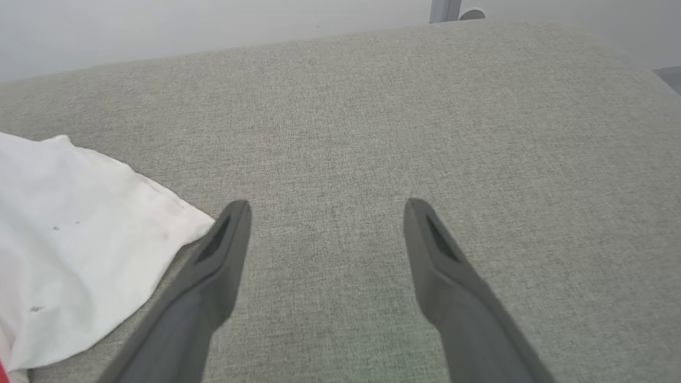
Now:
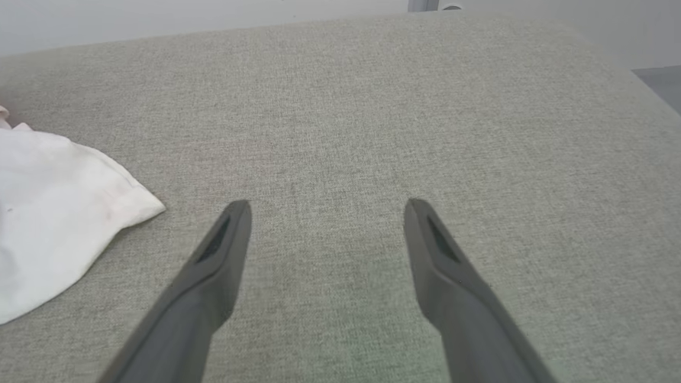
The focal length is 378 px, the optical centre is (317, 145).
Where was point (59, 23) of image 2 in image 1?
[89, 39]
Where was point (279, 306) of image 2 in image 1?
[328, 331]
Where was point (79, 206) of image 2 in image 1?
[132, 233]
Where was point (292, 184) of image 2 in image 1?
[332, 208]
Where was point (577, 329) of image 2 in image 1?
[619, 352]
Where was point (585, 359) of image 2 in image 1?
out of view
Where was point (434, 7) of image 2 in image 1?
[456, 12]
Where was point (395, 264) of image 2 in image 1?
hidden
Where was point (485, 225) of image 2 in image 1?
[525, 247]
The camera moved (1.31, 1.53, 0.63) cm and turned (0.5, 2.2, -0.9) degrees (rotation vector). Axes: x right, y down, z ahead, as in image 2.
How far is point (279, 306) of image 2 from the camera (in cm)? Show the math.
Same point in image 1: (328, 331)
Lens distortion: small
With the camera's turn undone = (328, 331) rotated by (-0.5, -2.2, 0.9) degrees = (311, 335)
Disparity in x = 311 - 279 = 32 px
Pixels from centre = 311 - 317 = -6 px
Depth = (focal length × move right - pixels from centre × move ahead) / disparity = (378 × 1.31 - (-6) × 0.63) / 32 = (495.18 - (-3.78)) / 32 = 498.96 / 32 = 15.6 cm
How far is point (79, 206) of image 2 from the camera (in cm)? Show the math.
Same point in image 1: (132, 233)
Lens distortion: small
With the camera's turn undone = (132, 233) rotated by (-0.5, -2.2, 0.9) degrees = (112, 235)
Disparity in x = 112 - 79 = 33 px
Pixels from centre = 112 - 317 = -205 px
Depth = (focal length × move right - pixels from centre × move ahead) / disparity = (378 × 1.31 - (-205) × 0.63) / 33 = (495.18 - (-129.15)) / 33 = 624.33 / 33 = 18.9 cm
